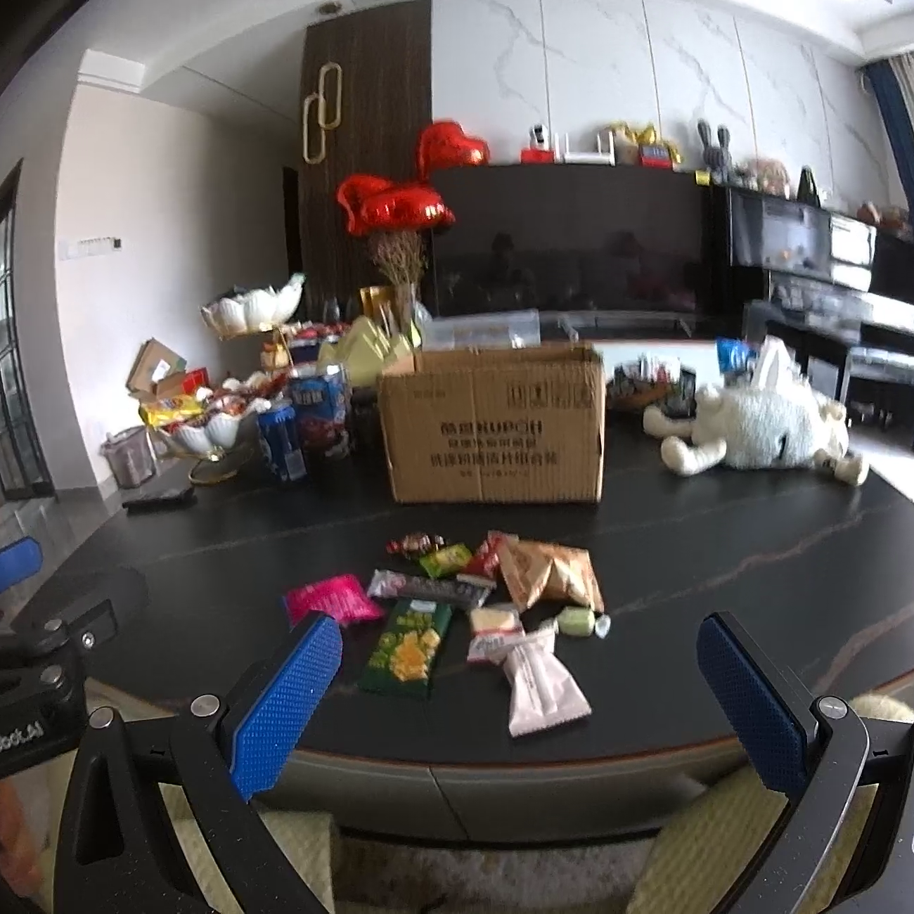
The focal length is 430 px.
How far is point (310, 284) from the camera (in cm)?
177.5
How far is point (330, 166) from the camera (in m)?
1.484
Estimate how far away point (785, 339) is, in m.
1.795
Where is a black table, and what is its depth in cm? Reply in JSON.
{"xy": [759, 563], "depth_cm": 36.6}
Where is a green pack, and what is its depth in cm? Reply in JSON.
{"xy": [408, 651], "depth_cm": 28.9}
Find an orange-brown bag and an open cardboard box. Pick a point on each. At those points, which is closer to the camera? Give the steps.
Orange-brown bag: at (548, 574), depth ~ 32.7 cm
Open cardboard box: at (496, 429), depth ~ 44.1 cm
Comparison: 32.7 < 44.1
Closer to the camera: orange-brown bag
